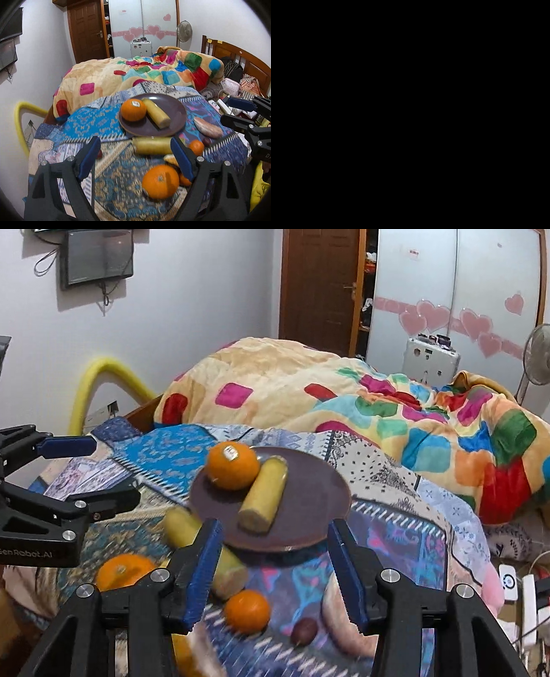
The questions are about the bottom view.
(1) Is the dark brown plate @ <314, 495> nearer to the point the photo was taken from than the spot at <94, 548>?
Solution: No.
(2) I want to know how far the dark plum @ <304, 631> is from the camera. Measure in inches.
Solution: 7in.
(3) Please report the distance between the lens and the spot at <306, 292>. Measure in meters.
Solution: 2.34m.
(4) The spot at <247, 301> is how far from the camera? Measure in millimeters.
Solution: 2133mm.
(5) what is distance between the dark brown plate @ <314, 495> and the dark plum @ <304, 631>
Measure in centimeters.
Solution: 18cm.
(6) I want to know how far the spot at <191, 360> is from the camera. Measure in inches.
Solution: 69in.
